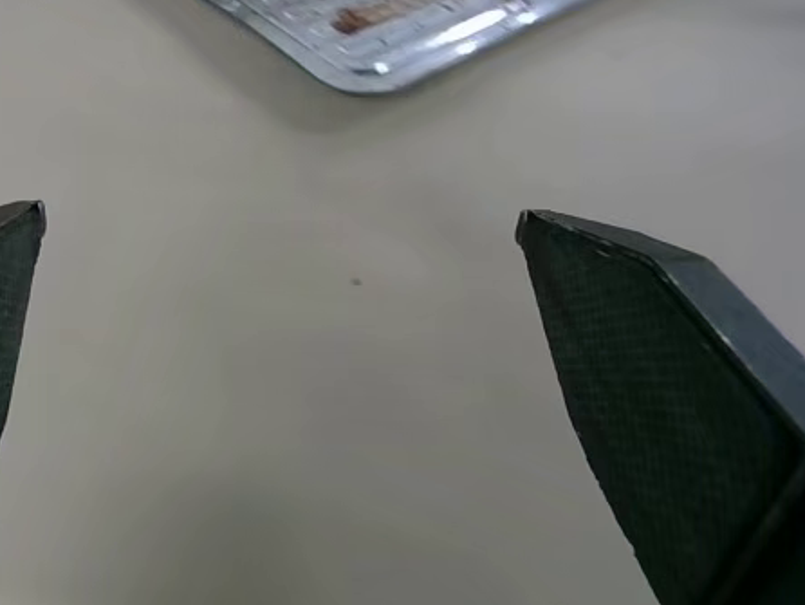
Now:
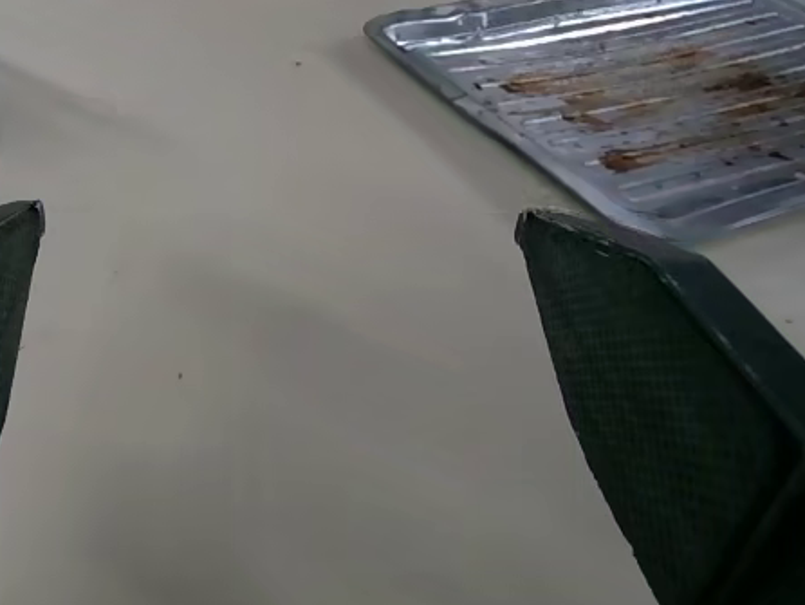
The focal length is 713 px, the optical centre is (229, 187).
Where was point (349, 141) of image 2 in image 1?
[92, 46]
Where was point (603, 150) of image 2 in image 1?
[338, 14]
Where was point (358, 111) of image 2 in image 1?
[104, 12]
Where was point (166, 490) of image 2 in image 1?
out of view
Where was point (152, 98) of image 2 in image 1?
out of view
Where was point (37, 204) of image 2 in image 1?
on the gripper
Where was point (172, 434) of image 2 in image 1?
out of view
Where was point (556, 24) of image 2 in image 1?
out of view
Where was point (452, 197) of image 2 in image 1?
[191, 86]
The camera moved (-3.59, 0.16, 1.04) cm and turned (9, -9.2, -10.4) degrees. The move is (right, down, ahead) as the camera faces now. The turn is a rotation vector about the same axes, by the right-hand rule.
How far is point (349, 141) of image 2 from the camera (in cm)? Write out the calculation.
In image 1: (92, 46)
Lens distortion: small
Without the rotation = (92, 46) rotated by (-9, 9.2, 10.4) degrees = (226, 149)
Parallax in x = 226 - 349 = -123 px
Pixels from centre = 226 - 229 = -3 px
Depth = (focal length * move right - pixels from centre * move ahead) / parallax = (713 * (-3.59) - (-3) * 1.04) / (-123) = (-2559.67 - (-3.12)) / (-123) = -2556.55 / (-123) = 20.8 cm
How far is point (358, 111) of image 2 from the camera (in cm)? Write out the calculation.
In image 1: (104, 12)
Lens distortion: small
Without the rotation = (104, 12) rotated by (-9, 9.2, 10.4) degrees = (243, 120)
Parallax in x = 243 - 358 = -115 px
Pixels from centre = 243 - 229 = 14 px
Depth = (focal length * move right - pixels from centre * move ahead) / parallax = (713 * (-3.59) - 14 * 1.04) / (-115) = (-2559.67 - 14.56) / (-115) = -2574.23 / (-115) = 22.4 cm
